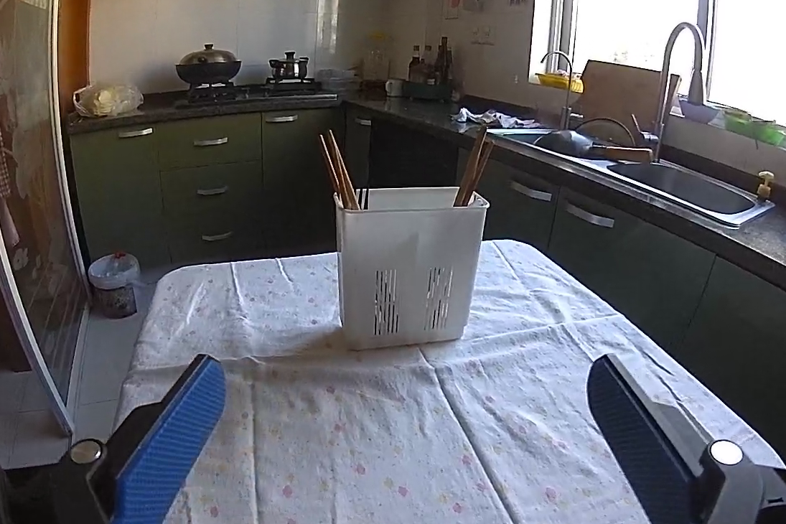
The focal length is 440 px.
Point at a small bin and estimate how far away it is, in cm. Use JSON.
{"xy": [407, 255], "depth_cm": 42.2}
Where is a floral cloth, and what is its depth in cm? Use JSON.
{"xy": [427, 520], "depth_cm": 27.2}
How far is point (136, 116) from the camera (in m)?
1.548
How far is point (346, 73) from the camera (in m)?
2.415
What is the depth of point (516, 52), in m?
1.764
